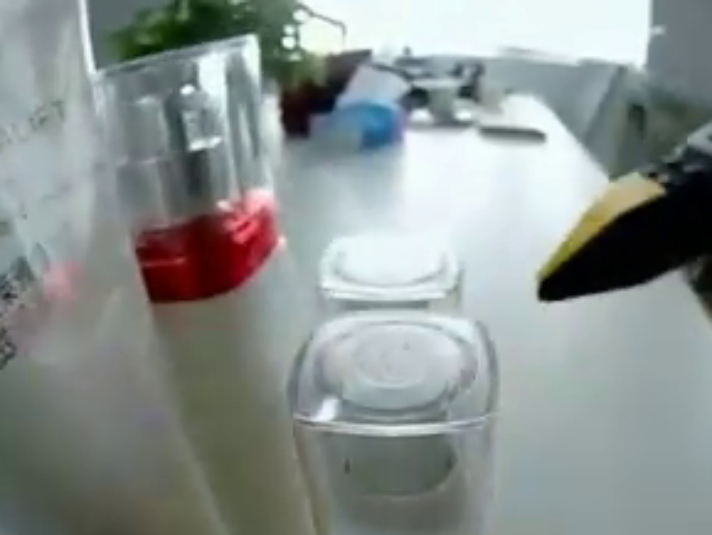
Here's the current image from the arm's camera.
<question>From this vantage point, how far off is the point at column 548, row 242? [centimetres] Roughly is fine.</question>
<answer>43 cm.</answer>
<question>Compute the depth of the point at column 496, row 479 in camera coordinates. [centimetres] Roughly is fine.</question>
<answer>20 cm.</answer>
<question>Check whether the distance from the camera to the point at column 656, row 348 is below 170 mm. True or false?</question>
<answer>False.</answer>
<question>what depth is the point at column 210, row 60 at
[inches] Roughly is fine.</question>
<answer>4 in.</answer>
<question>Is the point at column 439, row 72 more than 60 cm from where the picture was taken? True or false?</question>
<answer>True.</answer>
